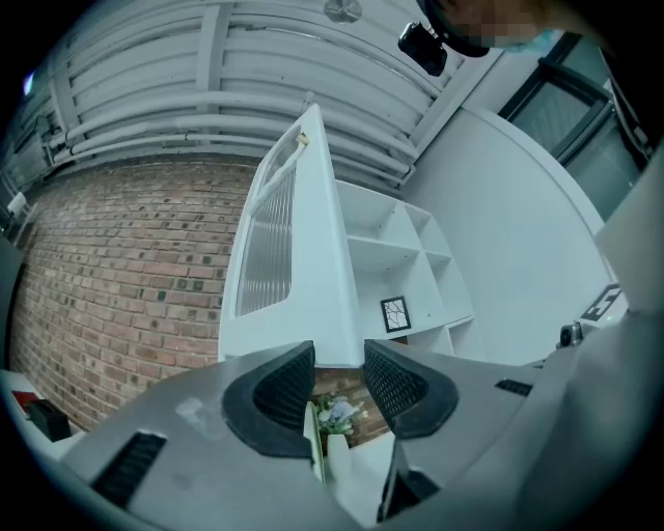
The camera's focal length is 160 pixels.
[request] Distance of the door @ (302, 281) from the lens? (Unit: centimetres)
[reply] 13.4cm
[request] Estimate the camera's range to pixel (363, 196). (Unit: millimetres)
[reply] 726mm
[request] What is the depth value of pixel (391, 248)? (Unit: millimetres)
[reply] 593mm
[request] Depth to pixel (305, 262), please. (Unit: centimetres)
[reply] 13.6cm
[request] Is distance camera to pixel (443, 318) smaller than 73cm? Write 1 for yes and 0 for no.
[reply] 1
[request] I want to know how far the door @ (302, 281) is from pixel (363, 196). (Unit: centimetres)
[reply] 70.9cm
